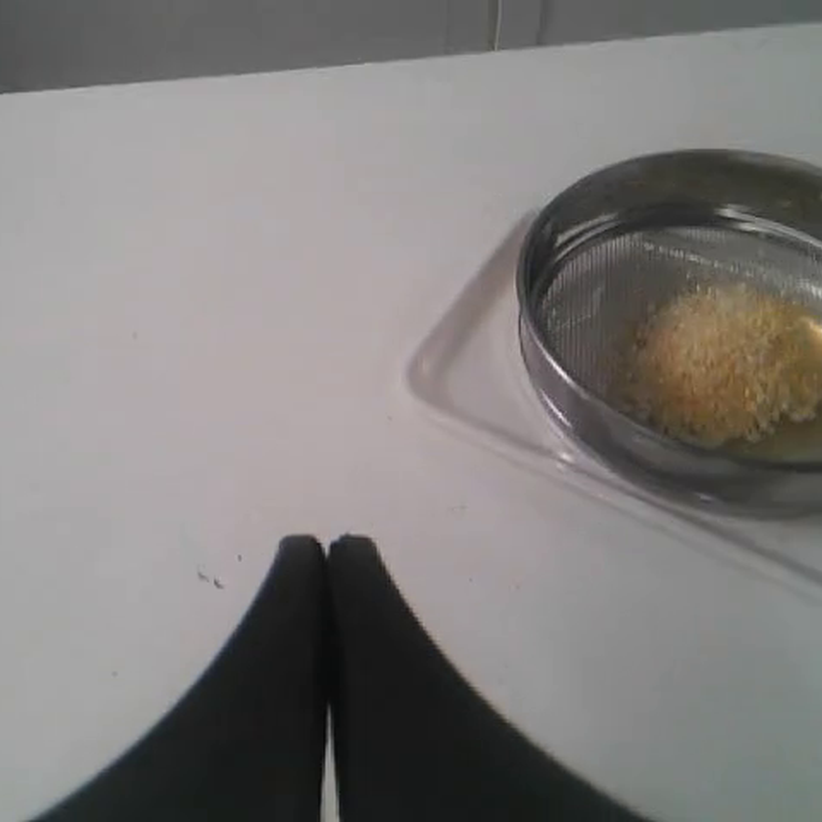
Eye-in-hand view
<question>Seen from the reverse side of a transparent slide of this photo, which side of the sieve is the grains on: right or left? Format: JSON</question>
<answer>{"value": "left"}</answer>
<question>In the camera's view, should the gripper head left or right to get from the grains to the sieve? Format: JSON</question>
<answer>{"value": "left"}</answer>
